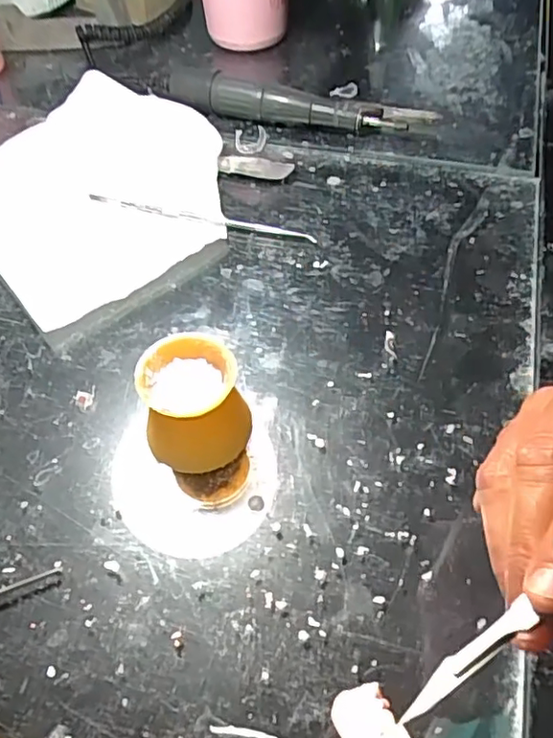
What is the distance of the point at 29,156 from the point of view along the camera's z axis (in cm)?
42.0

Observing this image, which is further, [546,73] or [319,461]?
[546,73]

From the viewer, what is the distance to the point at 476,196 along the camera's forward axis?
39.5 cm

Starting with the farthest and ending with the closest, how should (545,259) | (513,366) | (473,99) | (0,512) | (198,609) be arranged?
1. (473,99)
2. (545,259)
3. (513,366)
4. (0,512)
5. (198,609)

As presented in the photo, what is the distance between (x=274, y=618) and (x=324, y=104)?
1.148 feet

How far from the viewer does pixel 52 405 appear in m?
0.310

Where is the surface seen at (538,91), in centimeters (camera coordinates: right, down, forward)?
(20.0, -21.2, 46.5)

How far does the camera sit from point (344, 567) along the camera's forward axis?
255 mm

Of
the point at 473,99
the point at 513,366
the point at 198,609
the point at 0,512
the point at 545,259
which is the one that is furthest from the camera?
the point at 473,99

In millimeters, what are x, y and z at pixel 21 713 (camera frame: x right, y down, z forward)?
(-97, 131, 227)

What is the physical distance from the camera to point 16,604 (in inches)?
9.90

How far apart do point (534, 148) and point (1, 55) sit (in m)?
0.438

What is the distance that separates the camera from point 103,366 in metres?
0.325

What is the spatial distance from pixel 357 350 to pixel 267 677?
16.6 centimetres

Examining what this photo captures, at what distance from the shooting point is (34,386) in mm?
319

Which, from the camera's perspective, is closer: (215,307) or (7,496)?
(7,496)

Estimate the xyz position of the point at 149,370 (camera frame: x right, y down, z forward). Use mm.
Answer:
(-57, 1, 270)

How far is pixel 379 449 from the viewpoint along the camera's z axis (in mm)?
290

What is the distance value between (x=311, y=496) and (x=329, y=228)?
184 mm

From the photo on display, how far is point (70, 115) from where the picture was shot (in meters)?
0.429

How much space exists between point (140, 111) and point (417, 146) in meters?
0.198

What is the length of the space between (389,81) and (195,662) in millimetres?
439

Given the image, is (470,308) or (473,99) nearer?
(470,308)
